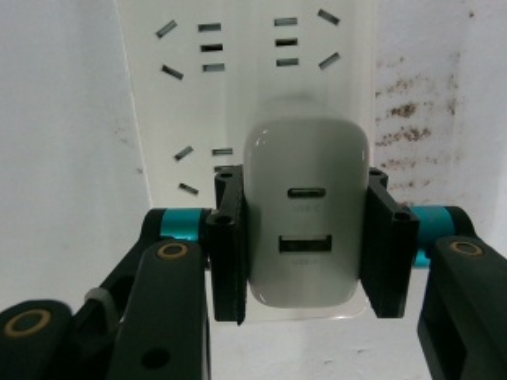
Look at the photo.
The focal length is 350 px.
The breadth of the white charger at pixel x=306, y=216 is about 3 cm.
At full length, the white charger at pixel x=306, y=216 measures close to 5 cm.
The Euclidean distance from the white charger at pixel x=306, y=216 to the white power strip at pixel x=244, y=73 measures 6 cm.
